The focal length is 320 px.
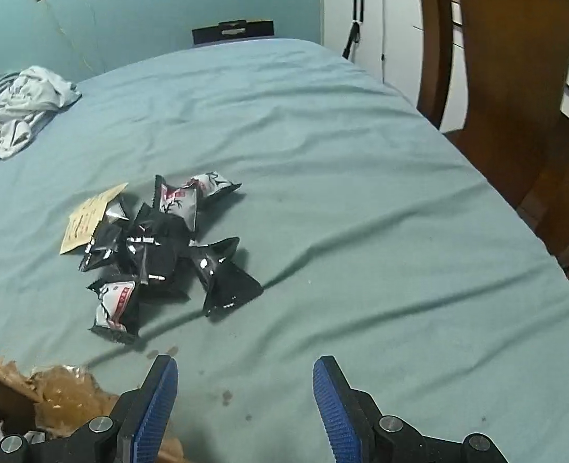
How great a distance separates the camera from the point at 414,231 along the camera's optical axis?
330 millimetres

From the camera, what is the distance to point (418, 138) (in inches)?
18.50

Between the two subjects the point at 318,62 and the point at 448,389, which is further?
the point at 318,62

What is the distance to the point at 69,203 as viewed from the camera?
35.9 centimetres

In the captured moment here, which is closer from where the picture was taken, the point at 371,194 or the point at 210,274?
the point at 210,274

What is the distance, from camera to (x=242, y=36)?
148.0 centimetres

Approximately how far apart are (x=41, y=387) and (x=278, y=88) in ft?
1.944

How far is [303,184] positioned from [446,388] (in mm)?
265

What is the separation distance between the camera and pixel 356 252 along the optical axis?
308 millimetres

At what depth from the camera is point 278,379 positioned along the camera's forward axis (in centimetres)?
22.5

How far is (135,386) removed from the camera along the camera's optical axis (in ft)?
0.699

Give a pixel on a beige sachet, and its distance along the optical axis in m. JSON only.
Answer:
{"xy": [90, 216], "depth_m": 0.316}

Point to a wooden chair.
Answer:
[521, 83]

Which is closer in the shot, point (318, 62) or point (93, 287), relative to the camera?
point (93, 287)

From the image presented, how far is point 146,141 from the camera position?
0.455 meters

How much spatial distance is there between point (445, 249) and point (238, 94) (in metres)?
0.443

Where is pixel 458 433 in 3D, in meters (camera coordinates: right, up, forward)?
(0.145, -0.149, 0.188)

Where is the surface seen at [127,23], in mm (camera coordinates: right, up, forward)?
(-769, 1156, 1299)

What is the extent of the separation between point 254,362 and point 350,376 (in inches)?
3.00
